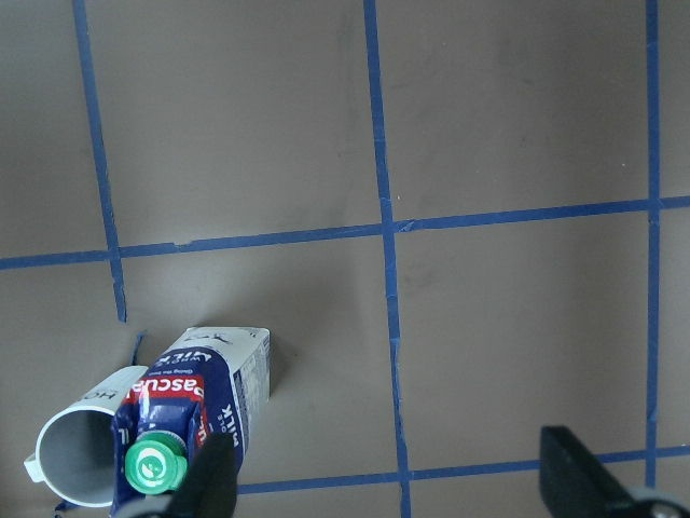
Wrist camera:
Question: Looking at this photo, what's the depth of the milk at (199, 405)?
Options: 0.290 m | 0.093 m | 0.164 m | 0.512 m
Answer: 0.290 m

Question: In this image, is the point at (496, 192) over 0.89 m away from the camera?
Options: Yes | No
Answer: No

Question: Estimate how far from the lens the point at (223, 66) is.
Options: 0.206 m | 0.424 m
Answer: 0.424 m

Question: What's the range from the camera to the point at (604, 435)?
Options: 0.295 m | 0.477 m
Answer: 0.477 m

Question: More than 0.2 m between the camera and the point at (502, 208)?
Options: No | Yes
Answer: Yes

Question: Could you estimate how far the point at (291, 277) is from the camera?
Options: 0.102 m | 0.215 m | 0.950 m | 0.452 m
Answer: 0.452 m

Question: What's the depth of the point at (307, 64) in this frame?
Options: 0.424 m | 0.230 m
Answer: 0.424 m

